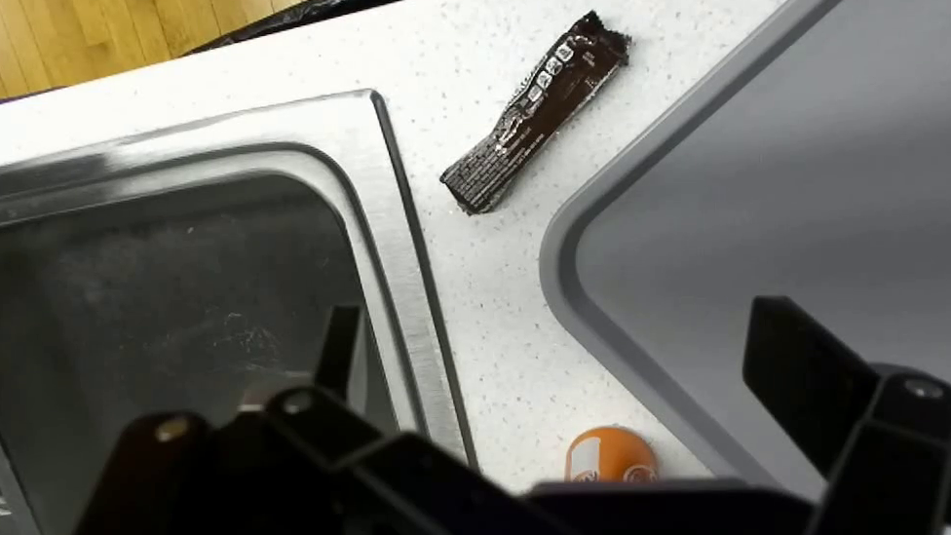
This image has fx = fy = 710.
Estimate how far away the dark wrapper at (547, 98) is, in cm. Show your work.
Physical size: about 12.0 cm
Edges: (456, 197), (611, 30)
Size in the image = sqrt((611 - 456)^2 + (197 - 30)^2) = 228 px
Distance from the camera = focal length * physical size / size in the image = 710 * 12.0 / 228 = 37.4 cm
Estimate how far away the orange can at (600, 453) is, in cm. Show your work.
Physical size: about 5.2 cm
Edges: (567, 453), (653, 454)
Size in the image = sqrt((653 - 567)^2 + (454 - 453)^2) = 86 px
Distance from the camera = focal length * physical size / size in the image = 710 * 5.2 / 86 = 42.9 cm
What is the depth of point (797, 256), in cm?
38.9
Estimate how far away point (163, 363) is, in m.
0.690
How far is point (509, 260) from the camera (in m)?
0.433
